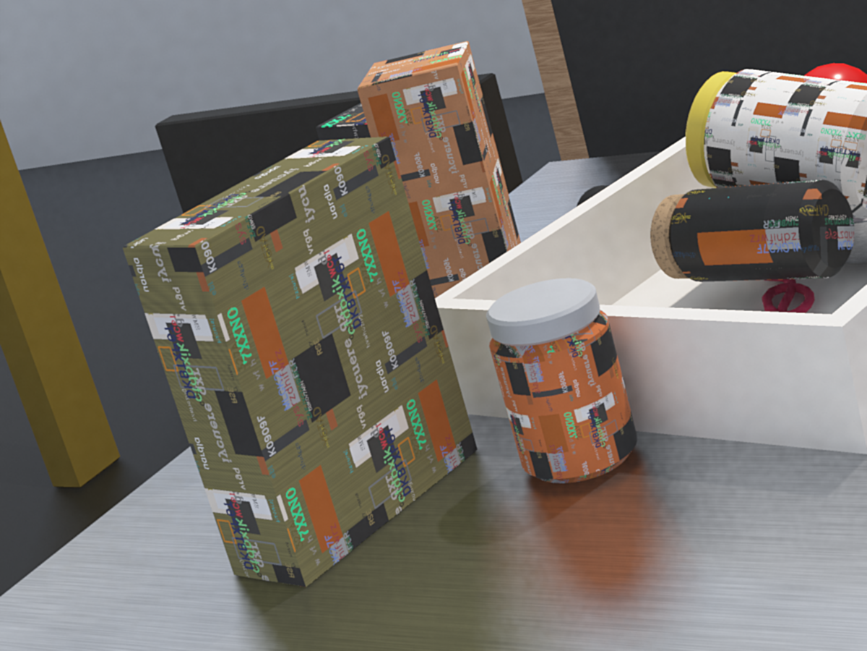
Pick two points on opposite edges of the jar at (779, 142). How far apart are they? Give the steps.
Physical size ≈ 7.4 cm
Endpoints: (775, 183), (788, 74)
Apparent size = √((788 - 775)² + (183 - 74)²) = 110 px
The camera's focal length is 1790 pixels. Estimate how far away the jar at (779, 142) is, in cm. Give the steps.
Depth = focal length × physical size / apparent size = 1790 × 7.4 / 110 = 120.4 cm
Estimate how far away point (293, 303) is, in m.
0.970
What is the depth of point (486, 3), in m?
4.646
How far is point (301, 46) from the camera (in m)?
4.939
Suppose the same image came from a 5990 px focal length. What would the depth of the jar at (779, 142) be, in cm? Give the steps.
Depth = focal length × physical size / apparent size = 5990 × 7.4 / 110 = 403.0 cm
